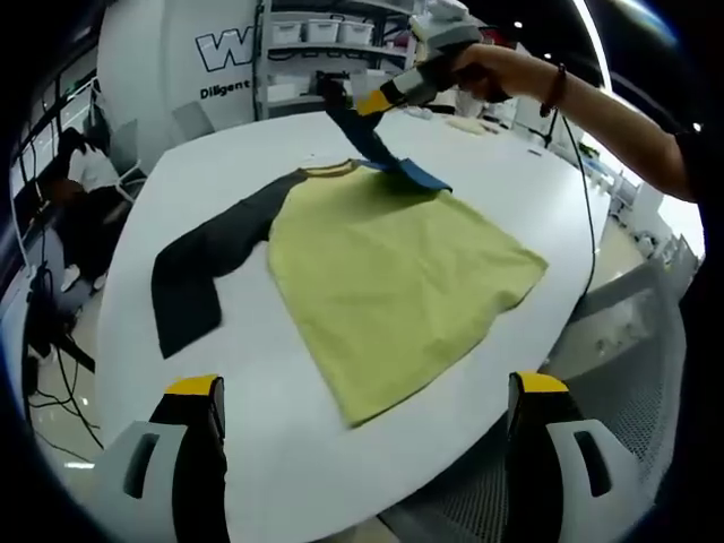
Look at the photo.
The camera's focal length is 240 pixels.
Q1. How far from the yellow-green shirt at pixel x=396, y=284 is pixel x=268, y=83?
A1. about 92.5 inches

Q2. Give me the depth of the yellow-green shirt at pixel x=396, y=284.
A2. about 10.5 inches

Q3. How far away does the white table at pixel x=227, y=362 sit from the point where this was shot?
A3. about 7.4 inches

Q4. What depth would a depth sensor at the camera report for pixel x=391, y=203?
A4. about 15.0 inches

Q5. From where this photo was taken, how far away is pixel x=493, y=258?
A5. about 12.4 inches

Q6. How far are the white table at pixel x=227, y=362 and pixel x=523, y=112 from each other?
A6. about 213.7 inches

Q7. Depth order question: does pixel x=523, y=112 come after pixel x=265, y=224 going away from the camera? Yes or no?
A7. yes

